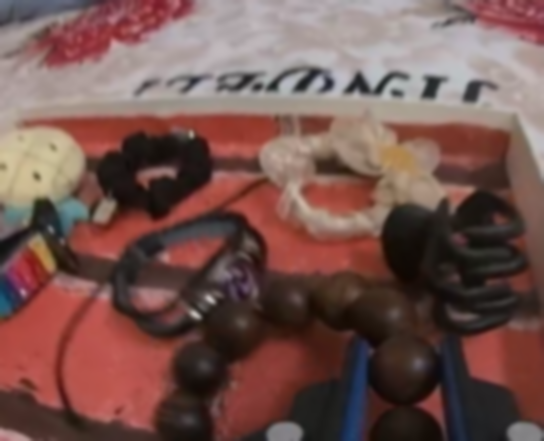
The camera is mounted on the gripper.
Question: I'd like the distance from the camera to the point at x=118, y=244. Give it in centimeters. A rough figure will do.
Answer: 21 centimeters.

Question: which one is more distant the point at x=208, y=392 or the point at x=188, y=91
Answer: The point at x=188, y=91.

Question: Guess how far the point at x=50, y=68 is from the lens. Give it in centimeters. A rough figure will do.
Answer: 45 centimeters.

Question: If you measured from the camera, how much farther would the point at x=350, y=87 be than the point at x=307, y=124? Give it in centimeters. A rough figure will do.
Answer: 6 centimeters.

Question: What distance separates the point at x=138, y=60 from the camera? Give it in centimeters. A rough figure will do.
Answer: 41 centimeters.

